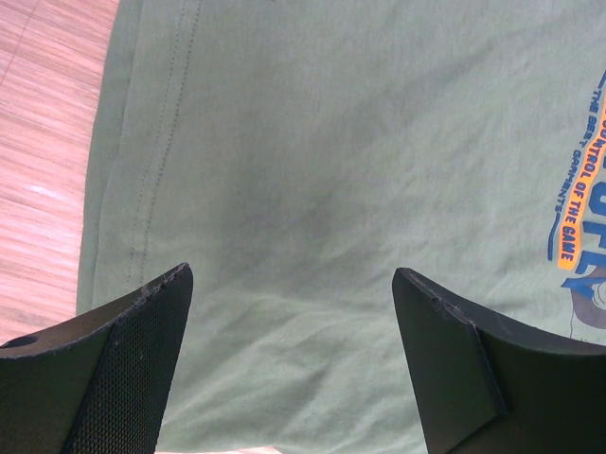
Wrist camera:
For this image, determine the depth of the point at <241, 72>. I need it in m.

0.176 m

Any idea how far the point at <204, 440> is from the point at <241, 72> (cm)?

19.7 cm

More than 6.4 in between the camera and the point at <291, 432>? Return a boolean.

true

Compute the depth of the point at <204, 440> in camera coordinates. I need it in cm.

20.6 cm

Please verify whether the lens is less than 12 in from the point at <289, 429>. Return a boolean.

true

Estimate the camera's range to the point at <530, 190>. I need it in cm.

21.4 cm

